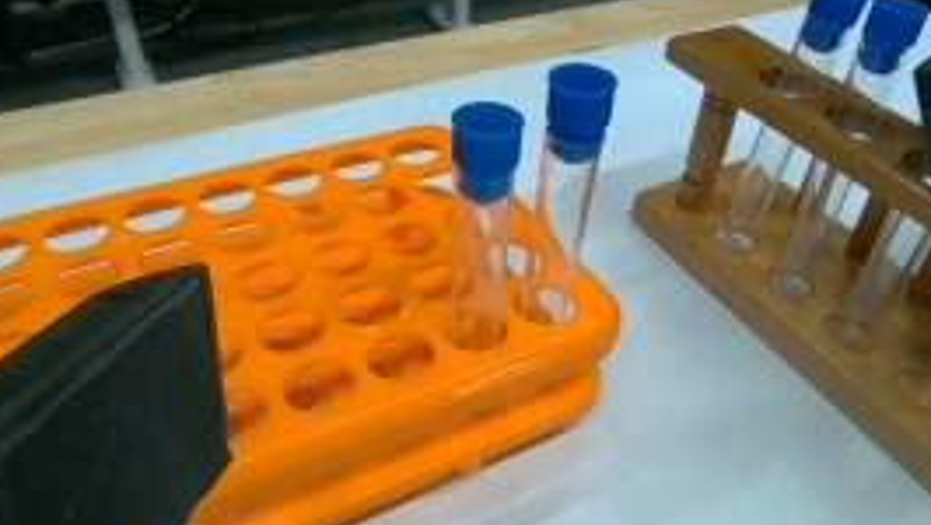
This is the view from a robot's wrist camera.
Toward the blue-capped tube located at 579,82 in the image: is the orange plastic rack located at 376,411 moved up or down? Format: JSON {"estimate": "up"}
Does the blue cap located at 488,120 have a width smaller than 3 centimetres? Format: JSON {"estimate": true}
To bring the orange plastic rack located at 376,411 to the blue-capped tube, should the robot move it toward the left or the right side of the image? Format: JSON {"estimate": "right"}
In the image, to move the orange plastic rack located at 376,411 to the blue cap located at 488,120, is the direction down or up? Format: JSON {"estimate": "up"}
